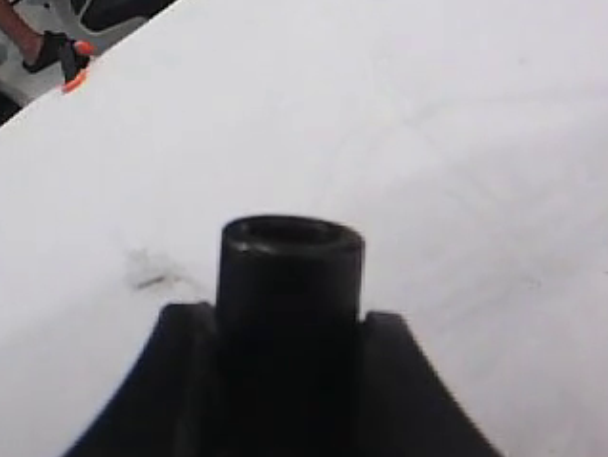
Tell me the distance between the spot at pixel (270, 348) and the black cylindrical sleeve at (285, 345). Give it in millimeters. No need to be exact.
~2 mm.

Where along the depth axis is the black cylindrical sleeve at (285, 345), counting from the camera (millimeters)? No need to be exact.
~116 mm.

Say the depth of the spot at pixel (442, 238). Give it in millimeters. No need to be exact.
~303 mm.

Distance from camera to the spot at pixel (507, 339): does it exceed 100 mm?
Yes.

